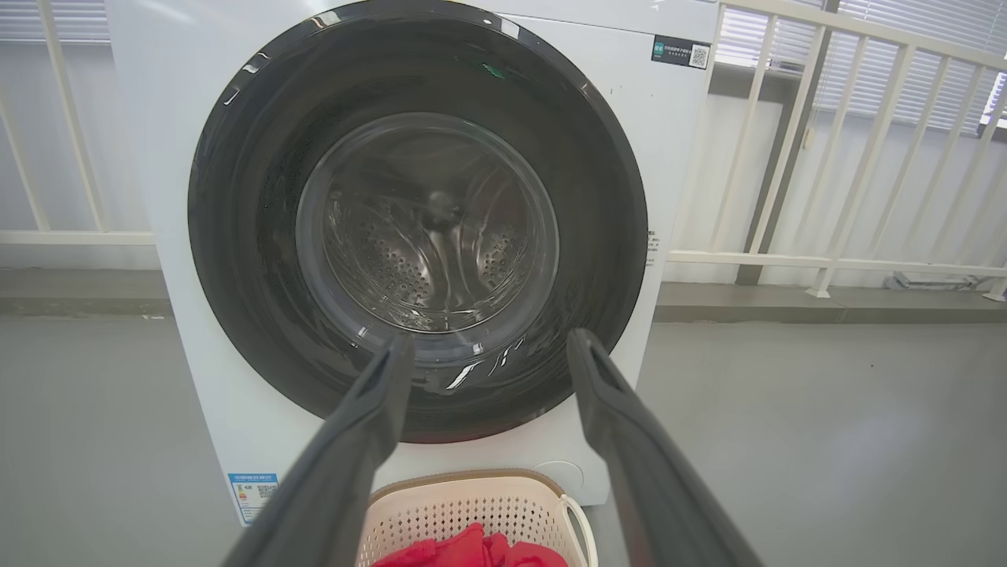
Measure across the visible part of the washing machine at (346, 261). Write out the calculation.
True span ≈ 59.6 cm
Opposite edges: (161, 261), (662, 261)
Span in pixels = 662 - 161 = 501 px
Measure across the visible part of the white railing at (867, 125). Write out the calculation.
True span ≈ 90.6 cm
Opposite edges: (837, 269), (889, 28)
Span in pixels = √((889 - 837)² + (269 - 28)²) = 247 px
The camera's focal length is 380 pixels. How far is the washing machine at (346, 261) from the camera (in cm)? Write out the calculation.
Distance = focal length × true span / span in pixels = 380 × 59.6 / 501 = 45.2 cm
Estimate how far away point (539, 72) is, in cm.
35.1
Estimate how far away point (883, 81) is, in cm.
135.8
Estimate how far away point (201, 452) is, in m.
0.744
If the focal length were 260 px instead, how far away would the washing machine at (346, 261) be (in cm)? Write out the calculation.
Distance = focal length × true span / span in pixels = 260 × 59.6 / 501 = 30.9 cm
